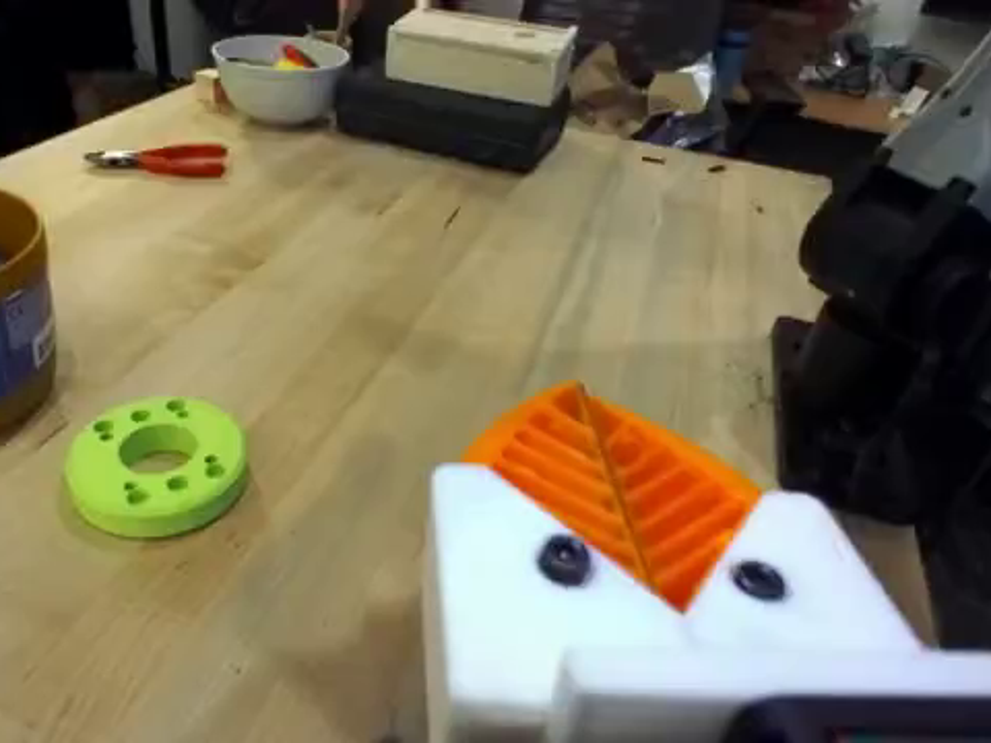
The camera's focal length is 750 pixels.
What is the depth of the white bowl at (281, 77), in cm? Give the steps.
Actual size ≈ 12.6 cm
Edges: (220, 81), (338, 78)
Size in the image = √((338 - 220)² + (81 - 78)²) = 118 px
Depth = focal length × actual size / size in the image = 750 × 12.6 / 118 = 80.1 cm
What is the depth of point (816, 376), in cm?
45.7
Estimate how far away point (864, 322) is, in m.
0.424
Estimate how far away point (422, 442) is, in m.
0.433
